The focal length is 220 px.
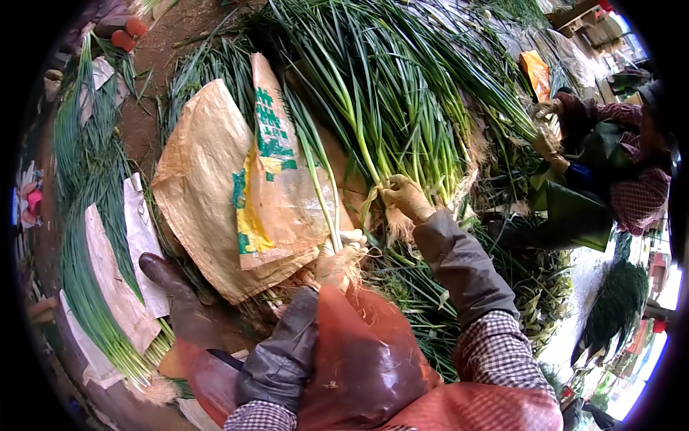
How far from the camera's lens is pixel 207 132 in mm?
417

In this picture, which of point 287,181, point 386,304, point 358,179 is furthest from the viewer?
point 358,179

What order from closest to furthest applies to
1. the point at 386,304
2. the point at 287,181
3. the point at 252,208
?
the point at 386,304 → the point at 252,208 → the point at 287,181

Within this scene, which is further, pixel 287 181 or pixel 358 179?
pixel 358 179

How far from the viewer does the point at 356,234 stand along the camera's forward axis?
16.24 inches

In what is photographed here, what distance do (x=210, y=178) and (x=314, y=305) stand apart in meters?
0.365

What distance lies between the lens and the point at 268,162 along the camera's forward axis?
1.348 ft

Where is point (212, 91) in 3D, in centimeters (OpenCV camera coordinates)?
(-35.1, -31.9, 41.4)

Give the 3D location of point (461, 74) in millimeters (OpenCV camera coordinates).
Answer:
(400, -515, 603)

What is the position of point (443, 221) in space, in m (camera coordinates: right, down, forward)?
(0.171, 0.008, 0.383)

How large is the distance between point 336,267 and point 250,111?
17.18 inches

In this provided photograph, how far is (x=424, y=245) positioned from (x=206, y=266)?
515mm

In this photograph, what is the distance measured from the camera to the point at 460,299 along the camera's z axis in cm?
32.5

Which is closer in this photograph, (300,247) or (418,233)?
(418,233)

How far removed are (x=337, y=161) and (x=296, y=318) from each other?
360 mm

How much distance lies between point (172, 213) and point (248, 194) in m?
0.255

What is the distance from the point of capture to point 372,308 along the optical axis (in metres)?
0.374

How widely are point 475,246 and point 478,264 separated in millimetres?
48

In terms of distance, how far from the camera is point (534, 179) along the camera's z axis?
663 millimetres

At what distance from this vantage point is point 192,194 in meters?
0.442

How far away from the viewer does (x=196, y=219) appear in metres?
0.455

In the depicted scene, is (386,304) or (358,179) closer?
(386,304)

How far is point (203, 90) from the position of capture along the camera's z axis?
0.405m
